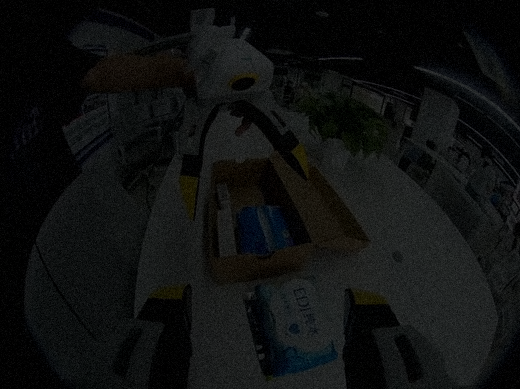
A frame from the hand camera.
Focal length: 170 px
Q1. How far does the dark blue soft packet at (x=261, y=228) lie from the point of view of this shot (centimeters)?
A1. It's about 30.3 cm away.

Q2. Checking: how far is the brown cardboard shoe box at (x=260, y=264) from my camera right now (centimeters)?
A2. Estimated at 24.8 cm.

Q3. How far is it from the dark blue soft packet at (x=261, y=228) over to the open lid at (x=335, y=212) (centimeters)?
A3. Just about 21.0 cm.

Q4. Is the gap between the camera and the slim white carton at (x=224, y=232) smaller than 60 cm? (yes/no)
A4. yes

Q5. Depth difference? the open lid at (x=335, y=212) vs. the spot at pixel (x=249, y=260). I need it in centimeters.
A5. 17.4 cm farther.

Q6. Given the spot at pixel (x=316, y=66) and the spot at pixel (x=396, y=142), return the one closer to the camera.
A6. Should be the spot at pixel (x=396, y=142).

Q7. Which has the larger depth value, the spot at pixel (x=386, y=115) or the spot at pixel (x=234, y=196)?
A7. The spot at pixel (x=386, y=115) is further.

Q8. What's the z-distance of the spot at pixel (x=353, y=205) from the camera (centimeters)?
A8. 47.6 cm or so.

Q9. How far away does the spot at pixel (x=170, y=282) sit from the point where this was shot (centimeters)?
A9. Depth: 26.0 cm.

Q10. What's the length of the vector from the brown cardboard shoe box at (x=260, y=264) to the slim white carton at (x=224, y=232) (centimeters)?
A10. 8.4 cm

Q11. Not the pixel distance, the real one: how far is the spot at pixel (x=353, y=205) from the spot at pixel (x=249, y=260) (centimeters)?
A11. Around 38.4 cm, point to point.

